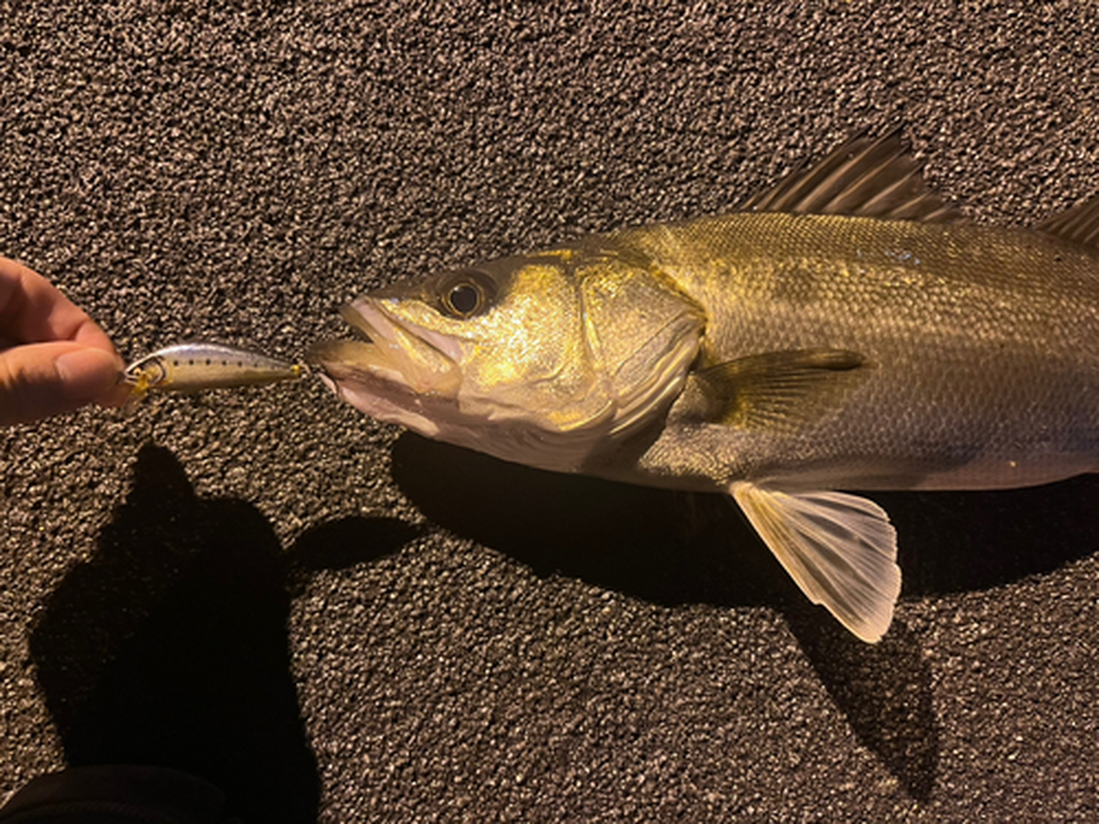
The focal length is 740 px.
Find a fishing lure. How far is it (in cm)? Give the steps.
Pixel: (205, 370)
Edge pixels: (121, 376), (300, 365)
Span in the image = sqrt((300 - 121)^2 + (376 - 365)^2) = 179 px
Actual span ≈ 7.0 cm
Depth = focal length * actual span / span in the image = 740 * 7.0 / 179 = 28.9 cm
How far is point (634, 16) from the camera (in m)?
0.366
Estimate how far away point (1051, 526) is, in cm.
35.3
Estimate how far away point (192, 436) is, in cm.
34.7
